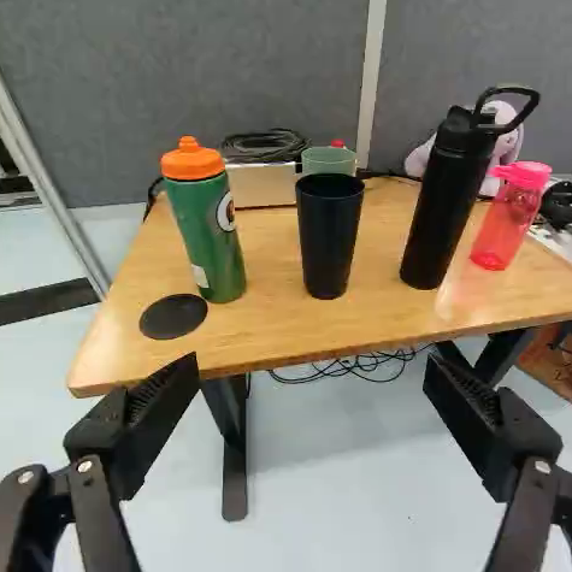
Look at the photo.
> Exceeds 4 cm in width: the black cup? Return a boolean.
true
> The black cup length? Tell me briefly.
Around 18.1 cm long.
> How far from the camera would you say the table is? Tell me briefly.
That's 40.1 cm.
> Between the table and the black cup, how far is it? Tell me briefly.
Just about 15.2 cm.
